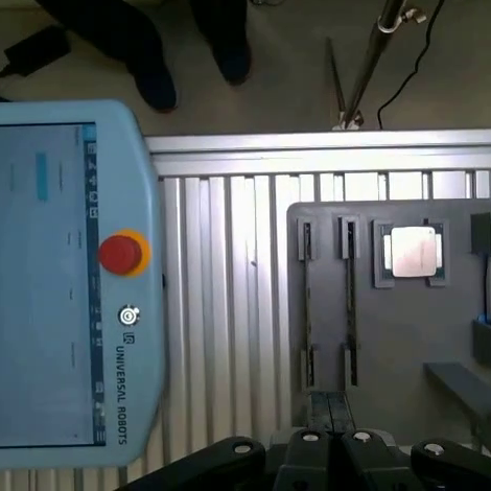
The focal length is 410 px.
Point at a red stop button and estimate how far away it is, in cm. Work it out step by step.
Position in the image: (119, 251)
Endpoints: (105, 268), (134, 239)
Span in pixels = sqrt((134 - 105)^2 + (268 - 239)^2) = 41 px
Actual span: about 3.0 cm
Distance from the camera = focal length * actual span / span in pixels = 410 * 3.0 / 41 = 30.0 cm
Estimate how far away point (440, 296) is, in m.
0.360
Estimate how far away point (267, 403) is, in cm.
36.9
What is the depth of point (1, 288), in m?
0.331
